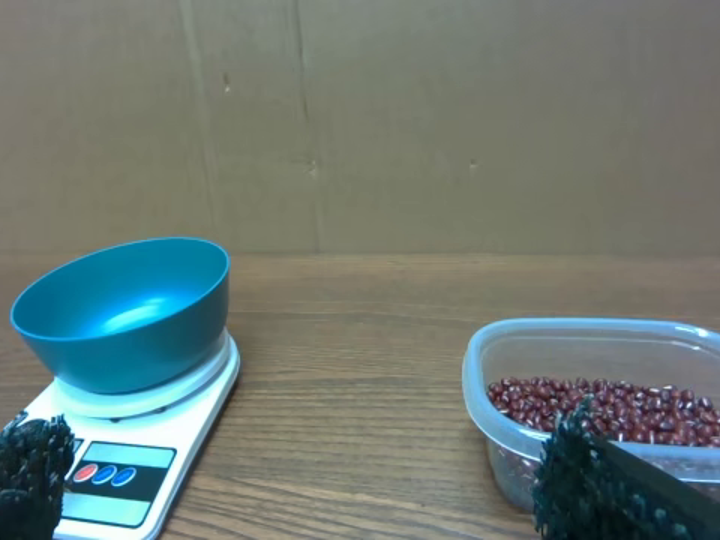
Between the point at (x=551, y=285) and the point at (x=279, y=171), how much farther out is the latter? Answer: About 3.2 inches
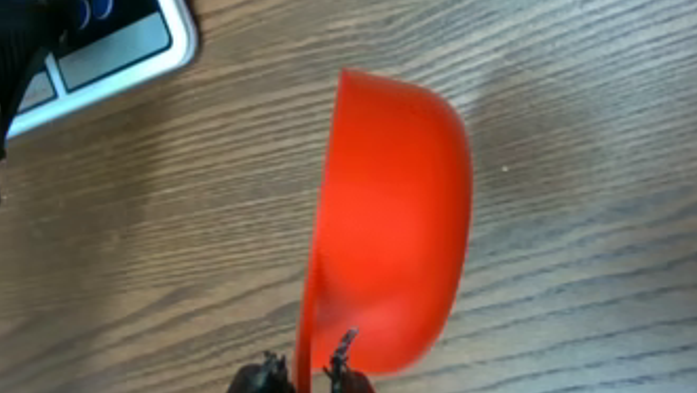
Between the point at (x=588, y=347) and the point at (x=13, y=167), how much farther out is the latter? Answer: About 3.9 inches
